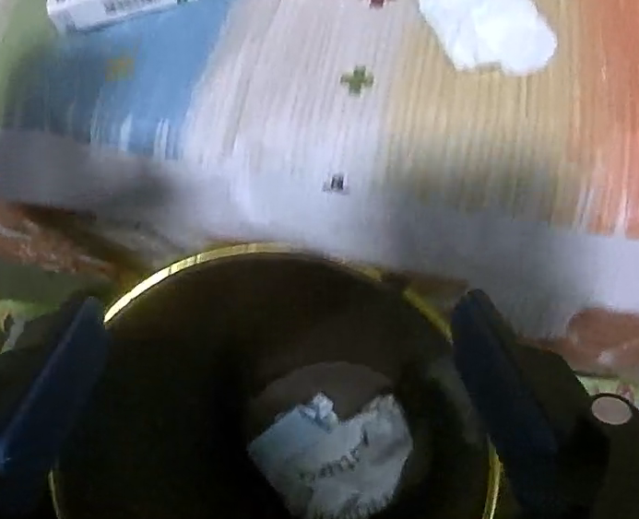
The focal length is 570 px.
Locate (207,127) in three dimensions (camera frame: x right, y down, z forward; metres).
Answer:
(-0.057, -0.067, 0.281)

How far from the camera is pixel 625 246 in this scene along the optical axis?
0.775 ft

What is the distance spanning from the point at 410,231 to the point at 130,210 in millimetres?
159

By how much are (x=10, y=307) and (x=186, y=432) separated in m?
0.338

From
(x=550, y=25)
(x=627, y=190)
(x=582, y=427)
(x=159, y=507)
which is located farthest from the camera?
(x=159, y=507)

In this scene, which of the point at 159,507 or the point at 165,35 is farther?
the point at 159,507

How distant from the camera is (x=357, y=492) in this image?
0.432m

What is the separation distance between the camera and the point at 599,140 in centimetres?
23.7

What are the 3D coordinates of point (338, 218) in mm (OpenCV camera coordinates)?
(9, -19, 274)

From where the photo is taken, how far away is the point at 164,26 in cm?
31.1

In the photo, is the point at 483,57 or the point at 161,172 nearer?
the point at 483,57

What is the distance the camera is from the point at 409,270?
284 mm

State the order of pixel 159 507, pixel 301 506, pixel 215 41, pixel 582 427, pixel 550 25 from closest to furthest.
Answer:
pixel 582 427 < pixel 550 25 < pixel 215 41 < pixel 159 507 < pixel 301 506

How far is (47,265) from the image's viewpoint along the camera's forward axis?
695 mm

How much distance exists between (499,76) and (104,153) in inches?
8.40

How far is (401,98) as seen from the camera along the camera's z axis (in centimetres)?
26.0

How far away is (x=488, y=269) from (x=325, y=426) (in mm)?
276

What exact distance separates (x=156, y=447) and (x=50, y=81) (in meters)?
0.269

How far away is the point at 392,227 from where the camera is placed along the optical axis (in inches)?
10.53

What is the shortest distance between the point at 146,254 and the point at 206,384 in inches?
5.41

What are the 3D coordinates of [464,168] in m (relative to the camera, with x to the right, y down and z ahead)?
(0.066, -0.040, 0.250)

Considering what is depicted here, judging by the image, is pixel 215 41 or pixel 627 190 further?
pixel 215 41

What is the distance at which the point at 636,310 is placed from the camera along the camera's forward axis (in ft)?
0.818
